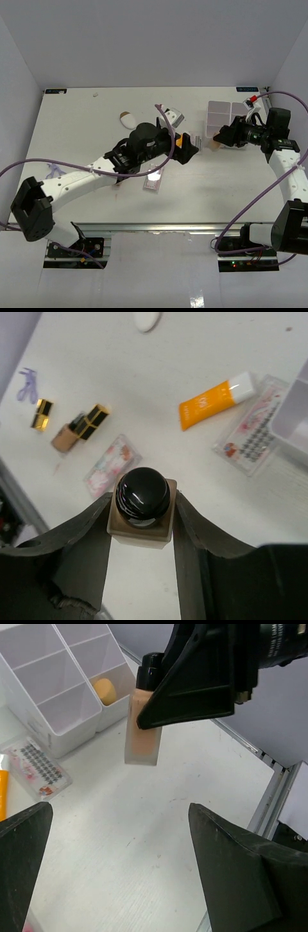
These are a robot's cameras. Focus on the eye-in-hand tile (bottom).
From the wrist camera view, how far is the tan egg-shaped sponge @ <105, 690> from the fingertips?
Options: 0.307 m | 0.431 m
0.307 m
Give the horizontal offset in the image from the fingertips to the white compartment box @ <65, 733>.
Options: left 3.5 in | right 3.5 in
left 3.5 in
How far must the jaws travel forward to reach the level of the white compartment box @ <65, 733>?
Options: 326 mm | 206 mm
206 mm
